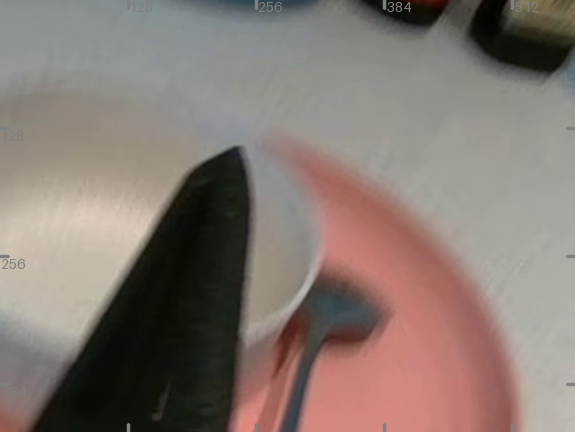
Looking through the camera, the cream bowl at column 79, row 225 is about 28 cm away.
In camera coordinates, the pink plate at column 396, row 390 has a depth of 29 cm.
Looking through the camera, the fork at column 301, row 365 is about 28 cm away.
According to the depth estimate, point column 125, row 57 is 39 cm from the camera.
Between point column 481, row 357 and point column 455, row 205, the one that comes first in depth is point column 481, row 357.
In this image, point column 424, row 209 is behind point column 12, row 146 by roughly 11 cm.
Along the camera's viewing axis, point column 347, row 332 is 29 cm out.
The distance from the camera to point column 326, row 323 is 29 cm.
